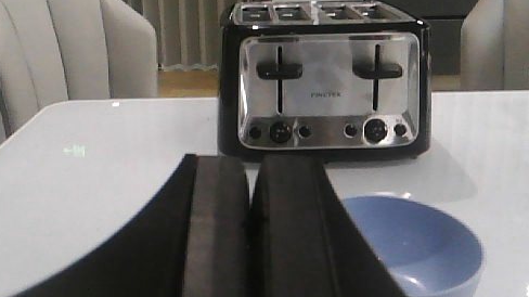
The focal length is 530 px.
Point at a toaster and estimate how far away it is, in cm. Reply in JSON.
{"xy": [325, 80], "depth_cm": 63.4}
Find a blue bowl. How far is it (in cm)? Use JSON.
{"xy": [429, 252], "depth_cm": 43.5}
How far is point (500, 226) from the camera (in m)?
0.52
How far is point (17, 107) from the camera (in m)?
1.42
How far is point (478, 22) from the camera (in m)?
1.62
